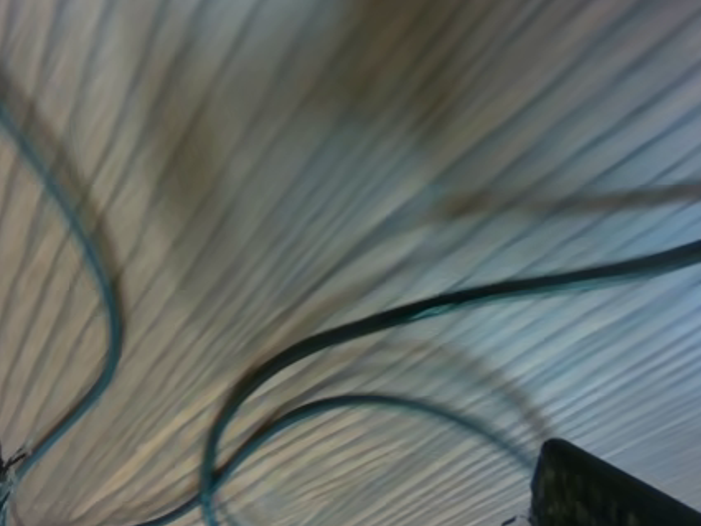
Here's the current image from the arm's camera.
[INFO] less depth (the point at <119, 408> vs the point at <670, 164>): point at <670, 164>
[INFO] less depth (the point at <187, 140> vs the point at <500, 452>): point at <187, 140>
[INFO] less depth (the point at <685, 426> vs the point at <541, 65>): point at <541, 65>
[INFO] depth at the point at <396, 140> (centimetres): 13.6
